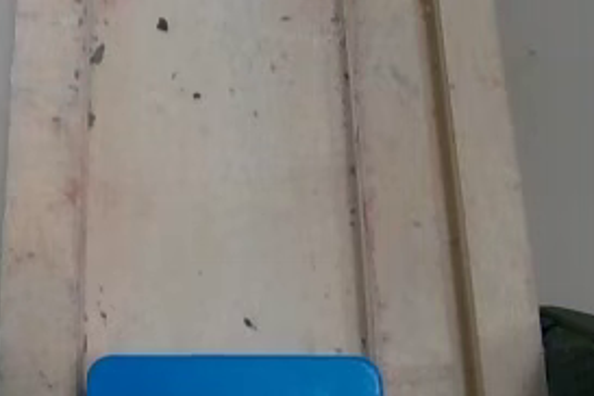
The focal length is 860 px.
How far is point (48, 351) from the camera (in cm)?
9.6
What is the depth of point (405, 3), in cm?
10.7
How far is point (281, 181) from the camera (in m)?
0.105
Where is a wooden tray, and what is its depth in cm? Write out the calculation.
Location: (262, 157)
Opposite edges: (3, 300), (534, 300)
Span in the image = 534 - 3 = 531 px
True span ≈ 6.0 cm
Distance from the camera = focal length × true span / span in the image = 860 × 6.0 / 531 = 9.7 cm
